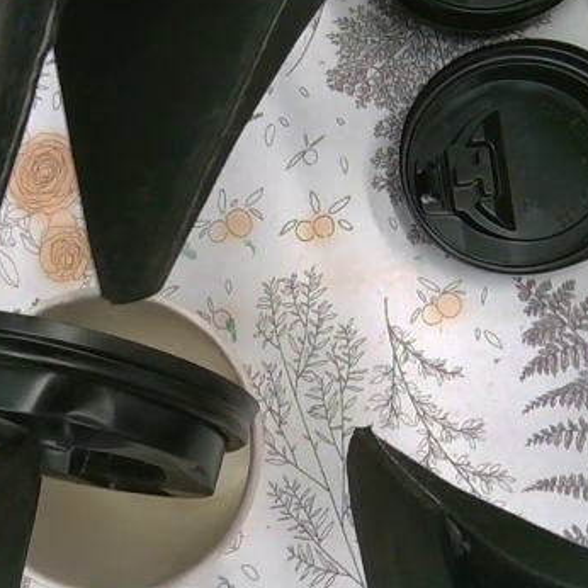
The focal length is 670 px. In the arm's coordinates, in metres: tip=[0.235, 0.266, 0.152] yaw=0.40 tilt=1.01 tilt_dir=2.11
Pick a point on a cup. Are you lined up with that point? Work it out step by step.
Cup: at (106, 544)
Where the gripper would land if it went straight down: (193, 450)
Error right in the image ≈ -0.038 m
Error up in the image ≈ -0.028 m
Image right, in the arm's axes = (cos(yaw), sin(yaw)) = (cos(0.40), sin(0.40)) = (0.921, 0.389)
Image up, in the arm's axes = (-sin(yaw), cos(yaw)) = (-0.389, 0.921)
Move = error right · image right + error up · image up = -0.038 · (0.921, 0.389) + (-0.028) · (-0.389, 0.921) = (-0.024, -0.041) m
New position = tip + move = (0.235, 0.266) + (-0.024, -0.041) = (0.211, 0.225) m
Distance to move = √((-0.024)² + (-0.041)²) = 0.048 m
Lined up (within 0.02 m)? 0.048 ≥ 0.02, so no
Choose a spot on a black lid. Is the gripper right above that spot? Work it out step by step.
Black lid: at (128, 417)
Where the gripper would land if it went straight down: (193, 450)
Error right in the image ≈ -0.008 m
Error up in the image ≈ 0.007 m
Image right, in the arm's axes = (cos(yaw), sin(yaw)) = (cos(0.40), sin(0.40)) = (0.921, 0.389)
Image up, in the arm's axes = (-sin(yaw), cos(yaw)) = (-0.389, 0.921)
Move = error right · image right + error up · image up = -0.008 · (0.921, 0.389) + 0.007 · (-0.389, 0.921) = (-0.010, 0.003) m
New position = tip + move = (0.235, 0.266) + (-0.010, 0.003) = (0.225, 0.269) m
Distance to move = √((-0.010)² + 0.003²) = 0.010 m
Lined up (within 0.02 m)? 0.010 < 0.02, so yes
